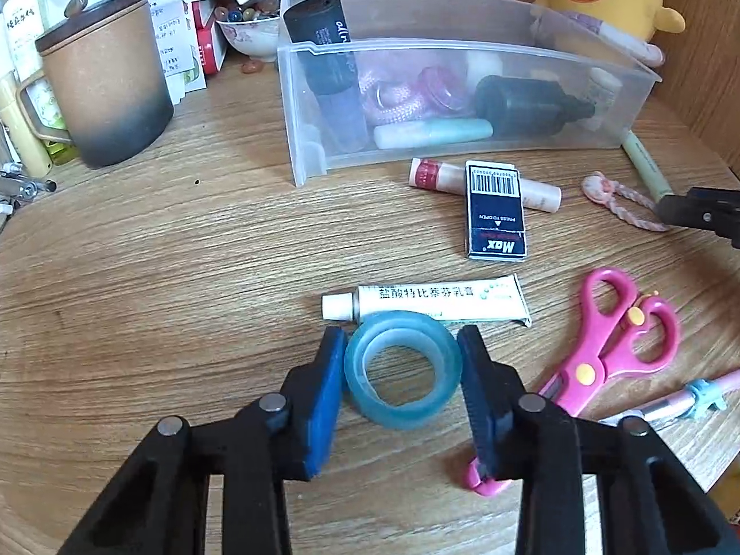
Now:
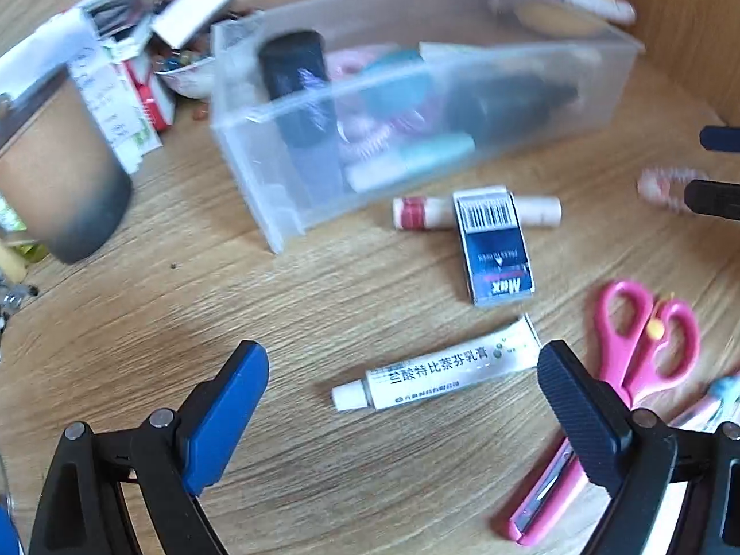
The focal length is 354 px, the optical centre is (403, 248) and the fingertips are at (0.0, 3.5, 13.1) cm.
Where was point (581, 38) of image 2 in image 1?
[605, 61]
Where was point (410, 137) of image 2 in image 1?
[438, 113]
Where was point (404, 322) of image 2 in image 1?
[401, 259]
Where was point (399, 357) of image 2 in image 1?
[391, 283]
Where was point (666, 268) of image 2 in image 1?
[654, 273]
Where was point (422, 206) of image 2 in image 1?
[436, 168]
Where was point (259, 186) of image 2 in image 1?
[304, 117]
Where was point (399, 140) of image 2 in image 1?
[427, 113]
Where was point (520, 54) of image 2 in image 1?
[546, 61]
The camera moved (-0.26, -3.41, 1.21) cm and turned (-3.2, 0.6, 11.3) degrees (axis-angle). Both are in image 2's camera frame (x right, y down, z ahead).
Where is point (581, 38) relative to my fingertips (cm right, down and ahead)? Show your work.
In image 1: (605, 61)
Lens distortion: too large to triangulate
Depth ≈ 21.3 cm
Right of the camera ≈ 13.7 cm
Down from the camera ≈ -16.3 cm
Offset = (right, down, depth) − fingertips = (13.7, -16.3, 21.3) − (0.0, 3.5, 13.1) = (13.7, -19.8, 8.2) cm
Would the fingertips close on that exact spot? no
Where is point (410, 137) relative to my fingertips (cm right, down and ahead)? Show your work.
In image 1: (438, 113)
Lens distortion: too large to triangulate
Depth ≈ 15.9 cm
Right of the camera ≈ 0.3 cm
Down from the camera ≈ -5.2 cm
Offset = (right, down, depth) − fingertips = (0.3, -5.2, 15.9) − (0.0, 3.5, 13.1) = (0.3, -8.7, 2.8) cm
Would the fingertips close on that exact spot? no
